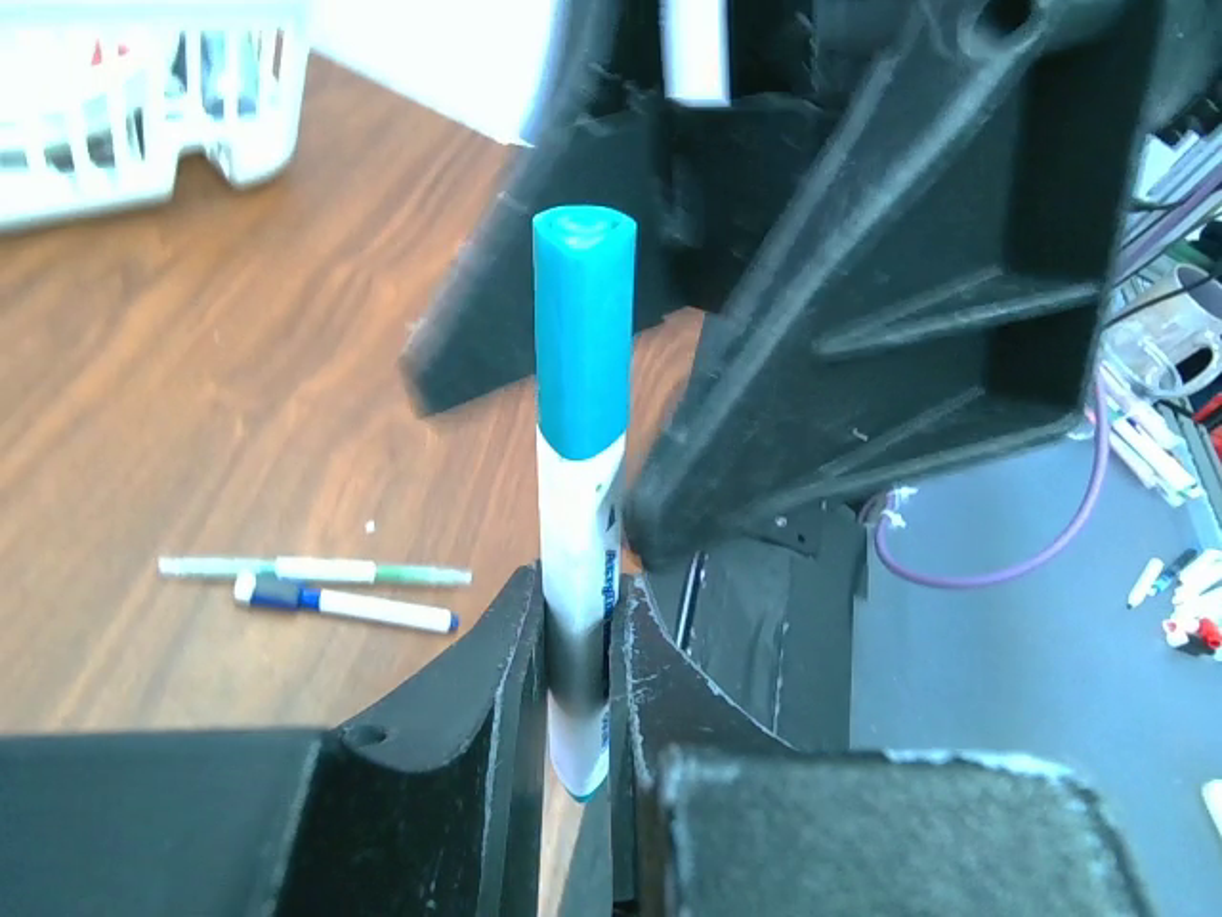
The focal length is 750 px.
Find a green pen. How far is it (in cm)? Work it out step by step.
Position in the image: (193, 568)
Endpoints: (159, 563), (470, 576)
Span in the image = √((470 − 159)² + (576 − 563)²) = 311 px
Real span ≈ 15.5 cm
Depth = focal length × real span / span in the image = 750 × 15.5 / 311 = 37.4 cm
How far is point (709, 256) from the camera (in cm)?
16.8
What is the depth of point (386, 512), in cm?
42.9
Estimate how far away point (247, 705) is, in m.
0.344
